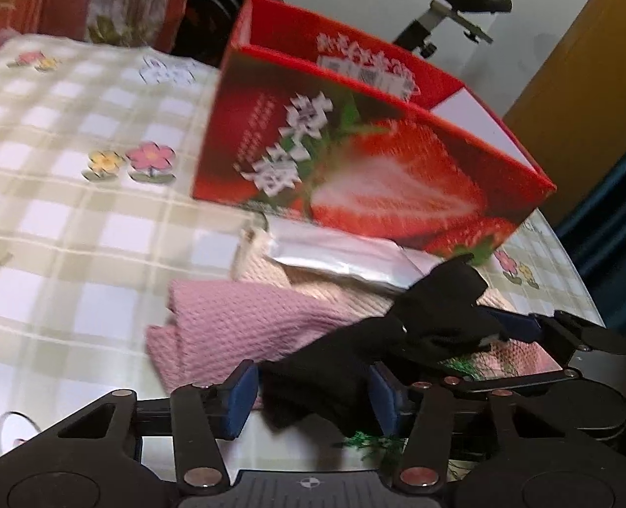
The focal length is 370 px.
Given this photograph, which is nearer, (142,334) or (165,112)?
(142,334)

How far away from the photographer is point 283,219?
11.87 inches

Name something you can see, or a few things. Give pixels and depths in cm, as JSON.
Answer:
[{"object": "pink knit cloth", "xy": [244, 323], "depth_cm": 17.9}, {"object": "black glove", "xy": [436, 313], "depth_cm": 20.9}, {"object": "red strawberry box", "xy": [367, 166], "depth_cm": 26.7}, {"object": "checked tablecloth", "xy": [47, 225], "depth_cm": 20.7}]

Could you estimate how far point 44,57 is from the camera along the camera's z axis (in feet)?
1.095

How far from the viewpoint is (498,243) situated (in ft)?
1.151

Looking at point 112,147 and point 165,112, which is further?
point 165,112

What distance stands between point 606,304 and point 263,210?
2.716ft

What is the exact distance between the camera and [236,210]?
0.287 m

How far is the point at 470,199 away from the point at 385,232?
8.3 cm

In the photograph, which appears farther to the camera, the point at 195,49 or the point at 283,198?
the point at 195,49

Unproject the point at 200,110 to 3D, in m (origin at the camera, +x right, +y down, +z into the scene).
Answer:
(-0.121, -0.157, 0.365)

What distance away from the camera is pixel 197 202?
0.276 m

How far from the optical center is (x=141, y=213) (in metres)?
0.248

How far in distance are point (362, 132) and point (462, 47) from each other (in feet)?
3.956

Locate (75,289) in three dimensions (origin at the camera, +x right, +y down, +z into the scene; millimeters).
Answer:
(-145, 19, 191)

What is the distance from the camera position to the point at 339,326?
8.20 inches

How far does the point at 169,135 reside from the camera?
0.318 meters

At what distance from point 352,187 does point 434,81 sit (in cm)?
27.1
